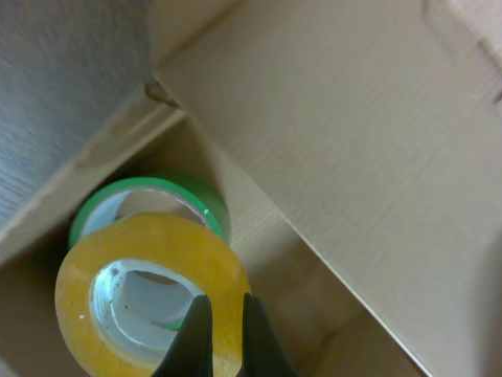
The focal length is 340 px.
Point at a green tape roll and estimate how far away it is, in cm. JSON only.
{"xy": [170, 192], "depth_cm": 18.3}
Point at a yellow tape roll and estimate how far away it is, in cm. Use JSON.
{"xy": [119, 305], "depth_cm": 11.5}
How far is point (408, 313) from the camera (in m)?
0.139
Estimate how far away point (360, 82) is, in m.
0.143
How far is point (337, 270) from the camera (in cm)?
13.4
